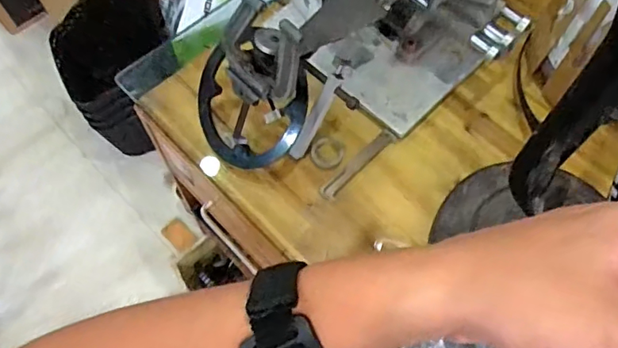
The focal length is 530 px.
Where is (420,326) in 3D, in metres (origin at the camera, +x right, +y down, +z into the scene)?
(0.046, 0.062, 0.218)

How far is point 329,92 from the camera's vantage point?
67.6cm

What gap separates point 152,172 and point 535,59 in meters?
1.21

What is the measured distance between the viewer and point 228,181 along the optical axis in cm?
72.5

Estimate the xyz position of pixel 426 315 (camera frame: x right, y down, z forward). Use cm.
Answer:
(4.8, 5.8, 21.7)

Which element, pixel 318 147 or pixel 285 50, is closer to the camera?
pixel 285 50

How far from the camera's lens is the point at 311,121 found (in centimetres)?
69.1

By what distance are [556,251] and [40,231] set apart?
152.4 cm

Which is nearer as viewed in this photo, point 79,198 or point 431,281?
point 431,281

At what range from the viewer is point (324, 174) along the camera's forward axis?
2.384ft

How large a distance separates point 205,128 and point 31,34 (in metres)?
1.54

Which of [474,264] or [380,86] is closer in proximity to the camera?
[474,264]

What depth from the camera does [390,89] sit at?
2.571 feet

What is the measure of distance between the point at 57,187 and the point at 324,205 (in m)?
1.30

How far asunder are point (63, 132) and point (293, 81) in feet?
4.76

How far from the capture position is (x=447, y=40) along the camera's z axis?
0.78 metres

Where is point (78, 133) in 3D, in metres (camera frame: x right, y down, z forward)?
(-0.777, -0.137, 1.818)

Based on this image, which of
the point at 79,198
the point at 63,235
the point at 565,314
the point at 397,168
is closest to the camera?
the point at 565,314

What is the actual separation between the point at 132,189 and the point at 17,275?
0.39m

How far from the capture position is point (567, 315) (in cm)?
20.0

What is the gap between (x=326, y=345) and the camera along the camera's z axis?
23.1cm

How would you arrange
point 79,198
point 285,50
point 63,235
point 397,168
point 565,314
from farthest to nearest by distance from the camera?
point 79,198 → point 63,235 → point 397,168 → point 285,50 → point 565,314

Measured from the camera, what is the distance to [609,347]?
0.634 feet
